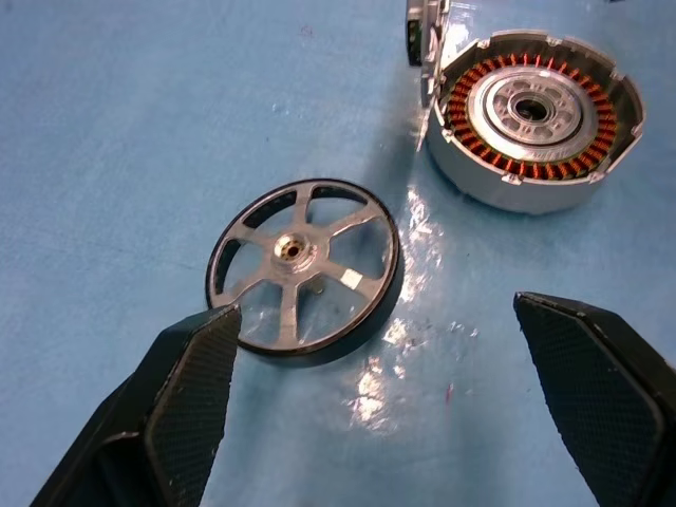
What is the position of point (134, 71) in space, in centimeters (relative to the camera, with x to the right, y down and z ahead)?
(-13.0, -11.8, 26.0)

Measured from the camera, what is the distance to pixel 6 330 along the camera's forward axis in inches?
7.14

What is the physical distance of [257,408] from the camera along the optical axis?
0.531ft

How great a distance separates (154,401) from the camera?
63mm

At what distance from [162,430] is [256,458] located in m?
0.105

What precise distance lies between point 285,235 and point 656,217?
0.170m

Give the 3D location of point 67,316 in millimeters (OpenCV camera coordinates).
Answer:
(-122, 27, 184)

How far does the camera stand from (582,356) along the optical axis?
0.076m

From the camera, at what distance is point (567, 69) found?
19.5cm

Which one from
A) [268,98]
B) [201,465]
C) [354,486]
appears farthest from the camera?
[268,98]

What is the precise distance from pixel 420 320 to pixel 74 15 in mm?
304

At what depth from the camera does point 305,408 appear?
16.2 centimetres

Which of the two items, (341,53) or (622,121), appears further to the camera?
(341,53)

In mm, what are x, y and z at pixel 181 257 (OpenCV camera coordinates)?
(-75, 0, 196)

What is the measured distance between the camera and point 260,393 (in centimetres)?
16.4

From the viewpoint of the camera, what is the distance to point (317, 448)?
15.7cm

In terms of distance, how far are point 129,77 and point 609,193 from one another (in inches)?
11.06

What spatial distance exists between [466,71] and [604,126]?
67 mm

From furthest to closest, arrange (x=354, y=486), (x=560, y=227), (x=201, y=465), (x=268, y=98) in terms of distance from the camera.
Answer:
(x=268, y=98) > (x=560, y=227) > (x=354, y=486) > (x=201, y=465)

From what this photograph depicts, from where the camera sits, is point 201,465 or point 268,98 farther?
point 268,98

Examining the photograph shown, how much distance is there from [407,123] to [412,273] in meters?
0.088

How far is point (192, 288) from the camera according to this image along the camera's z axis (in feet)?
0.619

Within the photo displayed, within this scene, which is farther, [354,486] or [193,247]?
[193,247]
